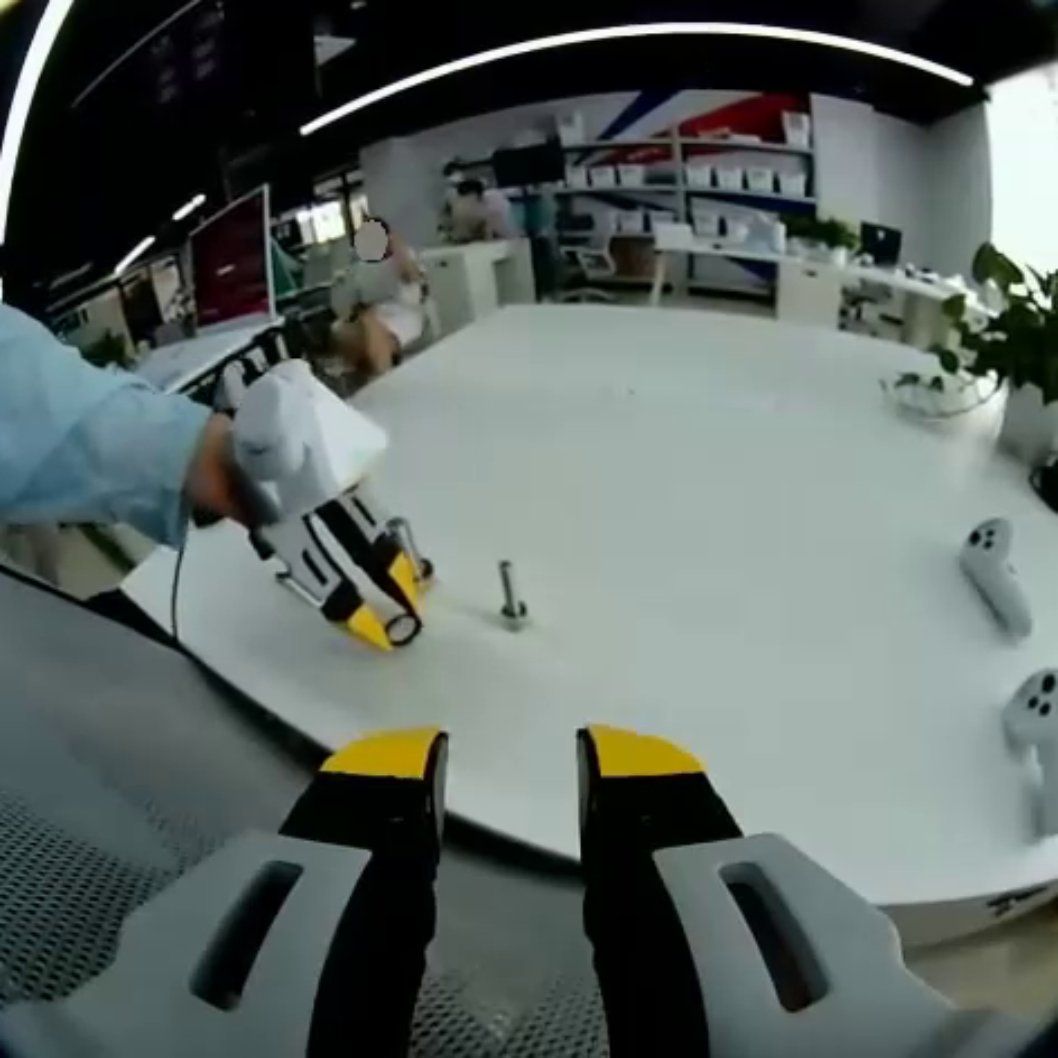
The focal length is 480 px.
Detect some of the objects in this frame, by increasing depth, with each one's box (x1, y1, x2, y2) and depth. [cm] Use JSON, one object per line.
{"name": "metal bolt", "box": [500, 560, 527, 628], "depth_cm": 34.2}
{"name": "white desk", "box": [134, 314, 276, 392], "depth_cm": 67.7}
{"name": "computer monitor", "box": [191, 184, 276, 327], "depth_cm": 68.2}
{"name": "green potted plant", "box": [785, 215, 859, 264], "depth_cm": 211.4}
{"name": "white desk", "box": [650, 222, 989, 347], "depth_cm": 214.7}
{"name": "computer monitor", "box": [491, 139, 565, 188], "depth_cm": 318.2}
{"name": "white desk", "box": [417, 238, 536, 336], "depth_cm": 333.6}
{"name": "office chair", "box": [558, 215, 616, 303], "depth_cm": 449.9}

